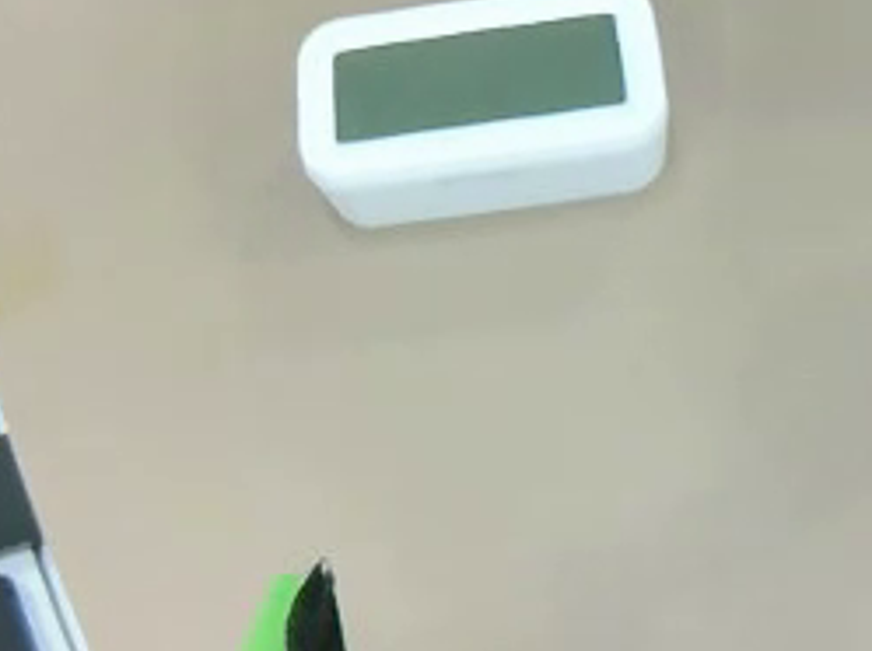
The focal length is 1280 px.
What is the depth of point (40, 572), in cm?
53.7
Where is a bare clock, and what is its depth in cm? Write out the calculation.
Location: (481, 99)
Opposite edges: (297, 129), (662, 81)
Size in the image = √((662 - 297)² + (129 - 81)²) = 368 px
Actual size ≈ 12.4 cm
Depth = focal length × actual size / size in the image = 1280 × 12.4 / 368 = 43.1 cm
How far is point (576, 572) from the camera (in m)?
0.391
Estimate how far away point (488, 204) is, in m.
0.438
